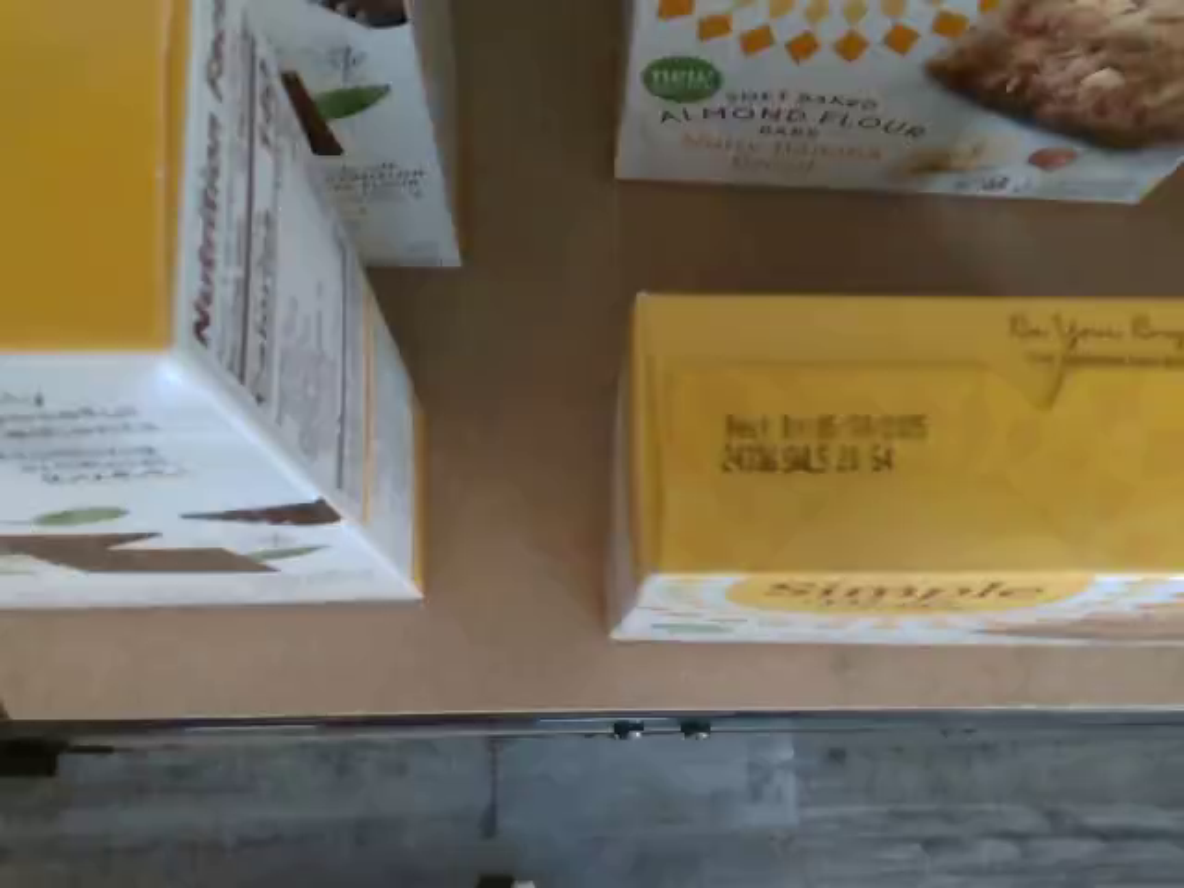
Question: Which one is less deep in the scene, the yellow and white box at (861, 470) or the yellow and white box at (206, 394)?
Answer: yellow and white box at (206, 394)

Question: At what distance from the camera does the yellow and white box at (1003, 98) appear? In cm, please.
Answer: 27.7

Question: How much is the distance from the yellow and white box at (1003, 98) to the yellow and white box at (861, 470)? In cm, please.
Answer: 15.3

